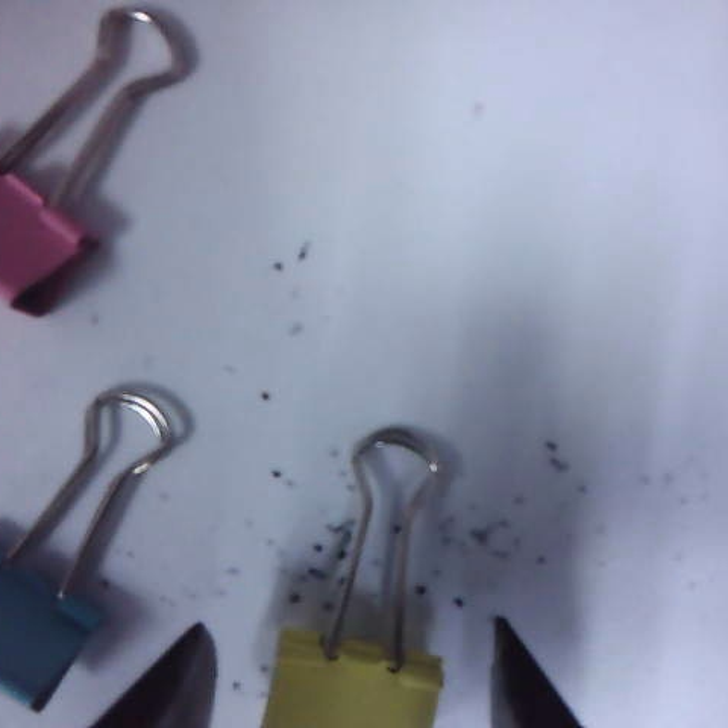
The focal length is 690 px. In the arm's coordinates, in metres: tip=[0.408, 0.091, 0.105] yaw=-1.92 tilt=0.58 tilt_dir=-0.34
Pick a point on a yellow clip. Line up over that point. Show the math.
Yellow clip: at (357, 674)
Going straight down, the gripper lands at: (370, 590)
Gap right in the picture ≈ -0.002 m
Gap up in the picture ≈ -0.010 m
Picture right, in the arm's axes = (cos(yaw), sin(yaw)) = (cos(-1.92), sin(-1.92)) = (-0.342, -0.940)
Picture up, in the arm's axes = (-sin(yaw), cos(yaw)) = (0.940, -0.342)
Move = gap right * picture right + gap up * picture up = -0.002 * (-0.342, -0.940) + (-0.010) * (0.940, -0.342) = (-0.009, 0.005) m
Target = tip + move = (0.408, 0.091) + (-0.009, 0.005) = (0.399, 0.096) m
Length of the move = sqrt((-0.009)^2 + 0.005^2) = 0.010 m
Lined up already (within 0.02 m)? 0.010 < 0.02, so yes
